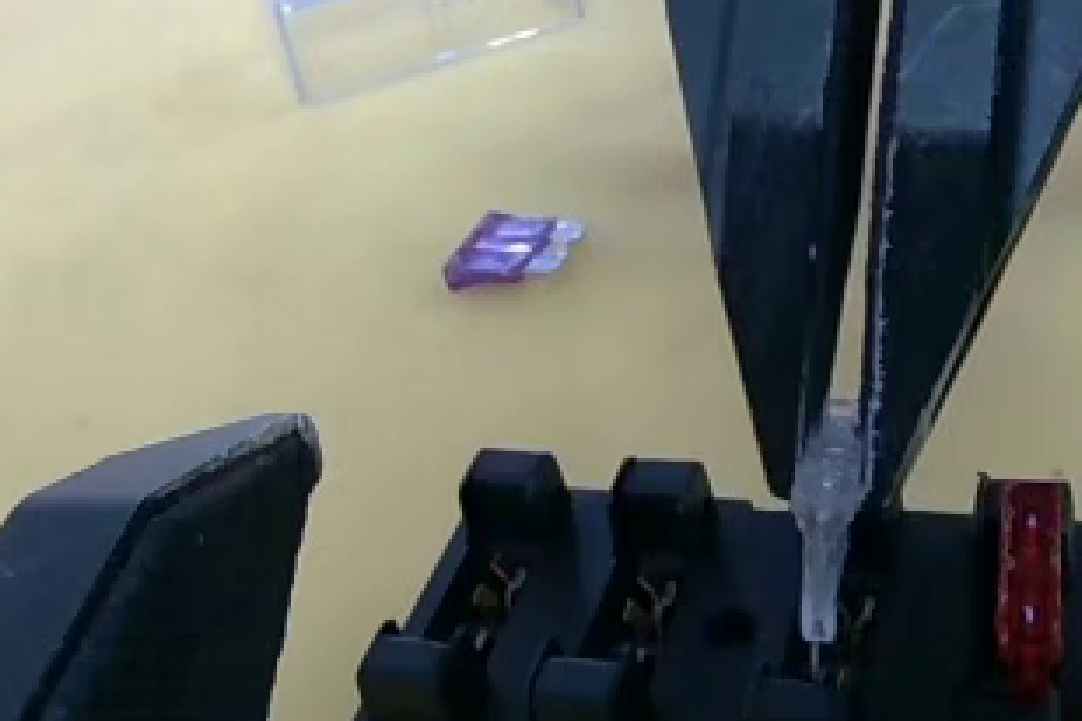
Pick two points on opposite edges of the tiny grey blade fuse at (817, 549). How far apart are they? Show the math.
Actual size ≈ 2.1 cm
Edge pixels: (803, 639), (842, 401)
Size in pixels = √((842 − 803)² + (639 − 401)²) = 241 px
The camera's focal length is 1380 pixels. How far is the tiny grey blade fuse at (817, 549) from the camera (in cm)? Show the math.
Distance from the camera = focal length × actual size ÷ size in pixels = 1380 × 2.1 ÷ 241 = 12.0 cm
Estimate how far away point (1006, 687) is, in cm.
10.6
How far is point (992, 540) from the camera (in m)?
0.115
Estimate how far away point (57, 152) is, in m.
0.298
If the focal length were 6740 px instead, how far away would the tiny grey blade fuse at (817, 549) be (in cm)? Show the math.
Distance from the camera = focal length × actual size ÷ size in pixels = 6740 × 2.1 ÷ 241 = 58.7 cm
